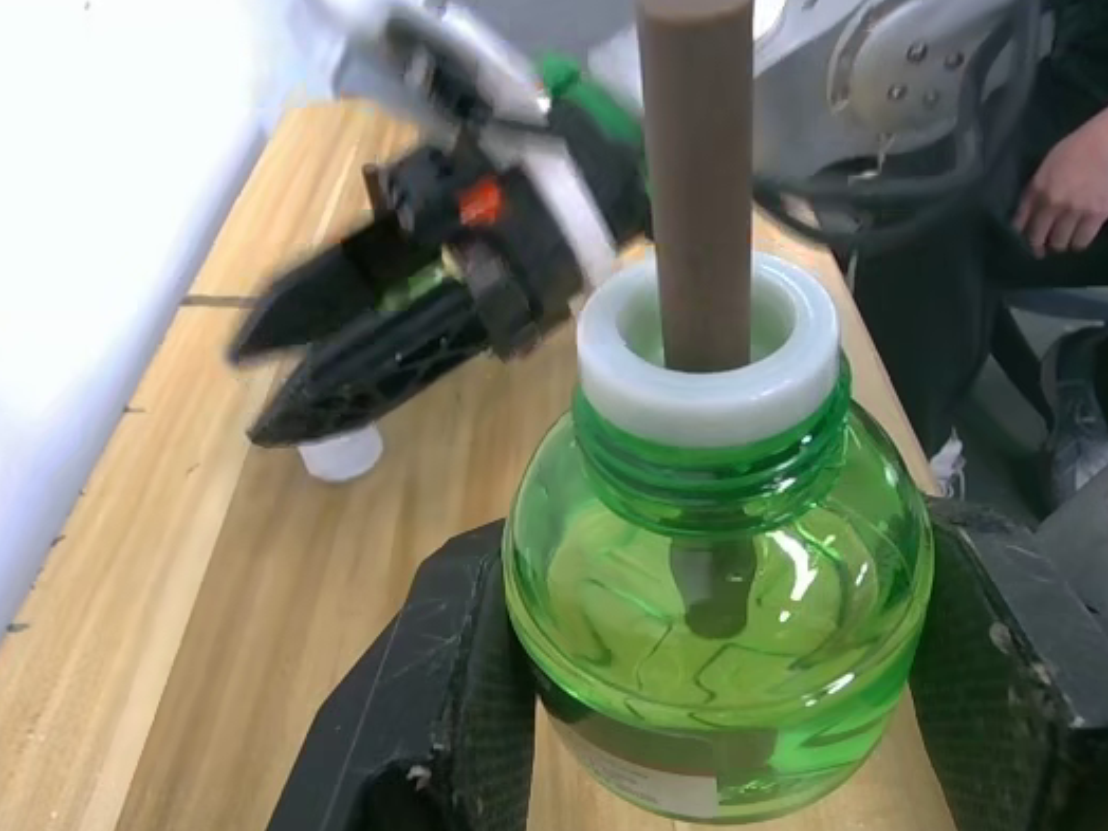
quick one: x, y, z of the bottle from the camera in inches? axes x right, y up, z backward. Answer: (0.2, -0.2, -2.7)
